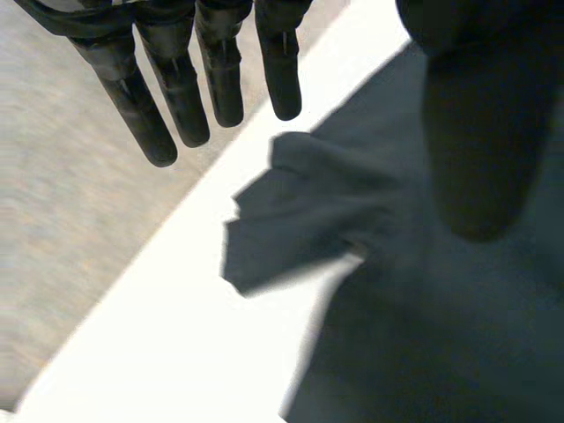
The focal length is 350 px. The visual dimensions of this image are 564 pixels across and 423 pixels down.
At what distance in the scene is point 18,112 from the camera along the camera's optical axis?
572 mm

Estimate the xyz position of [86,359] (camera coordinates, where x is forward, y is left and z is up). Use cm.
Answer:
(57.3, 32.7, -24.3)

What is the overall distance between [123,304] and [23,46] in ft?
1.52

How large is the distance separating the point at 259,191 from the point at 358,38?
0.42m

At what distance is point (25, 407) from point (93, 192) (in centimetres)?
38.4

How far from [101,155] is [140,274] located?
9.28 inches

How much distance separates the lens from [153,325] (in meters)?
0.53

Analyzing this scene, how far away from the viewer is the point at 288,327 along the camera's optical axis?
39.9cm

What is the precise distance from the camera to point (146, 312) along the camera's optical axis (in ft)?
1.85

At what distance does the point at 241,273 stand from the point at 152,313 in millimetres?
184

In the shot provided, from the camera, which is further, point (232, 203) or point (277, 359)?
point (232, 203)

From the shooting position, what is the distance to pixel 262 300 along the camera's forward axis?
1.456ft

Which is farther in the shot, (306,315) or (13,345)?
(13,345)

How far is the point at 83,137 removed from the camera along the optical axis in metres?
0.63

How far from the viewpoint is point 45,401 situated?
0.56 meters

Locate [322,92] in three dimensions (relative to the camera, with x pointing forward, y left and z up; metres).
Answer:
(0.652, -0.076, 0.231)

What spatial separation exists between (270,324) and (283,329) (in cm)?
2.0

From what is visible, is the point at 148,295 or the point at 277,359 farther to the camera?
the point at 148,295

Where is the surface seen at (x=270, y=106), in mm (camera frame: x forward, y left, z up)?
(771, 26, 242)

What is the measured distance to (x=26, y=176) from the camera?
23.27 inches

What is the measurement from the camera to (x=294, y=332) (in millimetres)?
391
